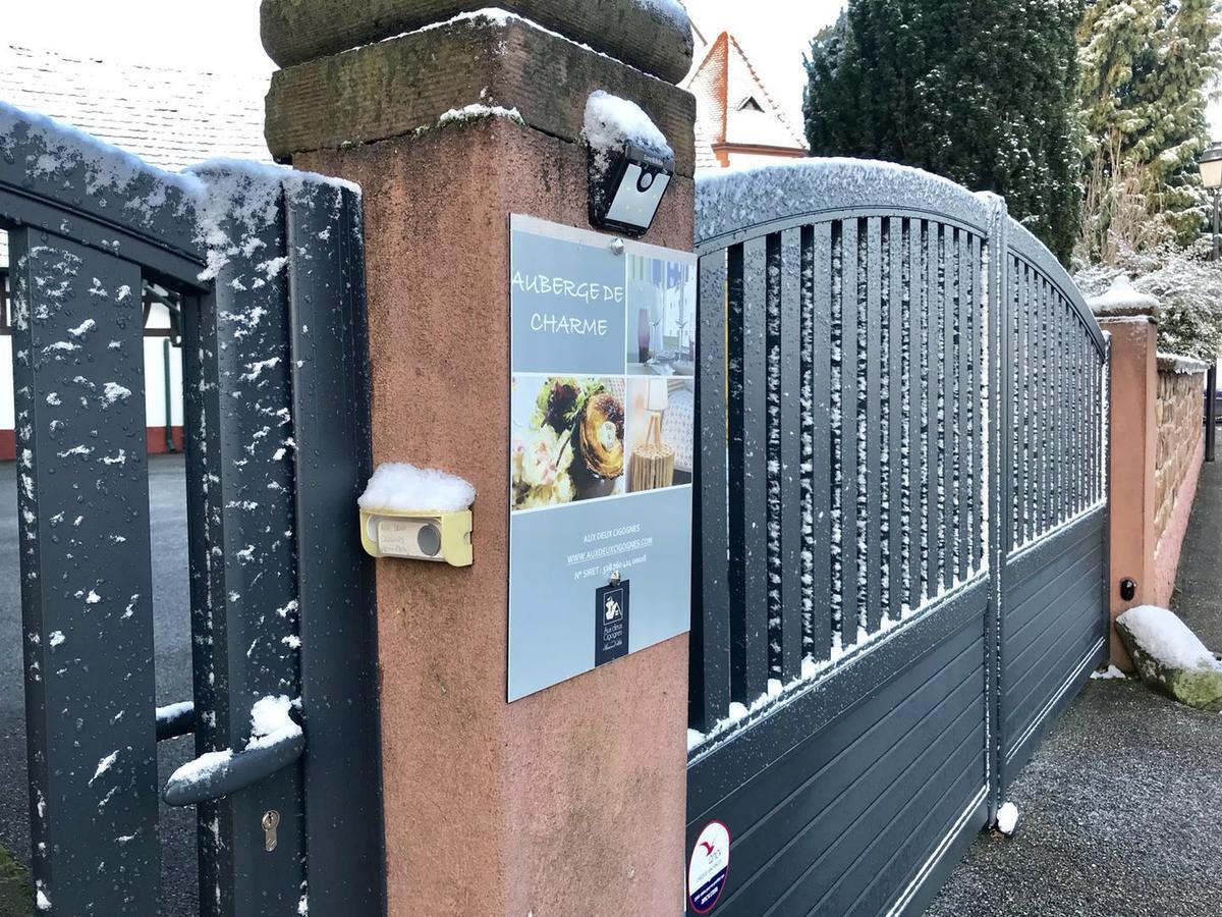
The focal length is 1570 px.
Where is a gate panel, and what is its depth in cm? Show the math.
Location: (1052, 503)
Endpoints: (1003, 793), (1052, 259)
Size in the image = sqrt((1052 - 1003)^2 + (793 - 259)^2) = 536 px
Physical size: about 166.7 cm
Distance = focal length * physical size / size in the image = 1570 * 166.7 / 536 = 488.3 cm
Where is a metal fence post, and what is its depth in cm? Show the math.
Location: (995, 484)
Endpoints: (990, 821), (1000, 201)
Size in the image = sqrt((1000 - 990)^2 + (821 - 201)^2) = 620 px
Physical size: about 163.2 cm
Distance = focal length * physical size / size in the image = 1570 * 163.2 / 620 = 413.3 cm
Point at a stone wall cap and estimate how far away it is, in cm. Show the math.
Location: (462, 90)
Endpoints: (268, 93), (689, 93)
Size in the image = 689 - 268 = 421 px
Physical size: about 57.2 cm
Distance = focal length * physical size / size in the image = 1570 * 57.2 / 421 = 213.3 cm
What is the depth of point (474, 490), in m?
2.092
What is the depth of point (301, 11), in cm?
218.8
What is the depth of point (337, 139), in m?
2.170
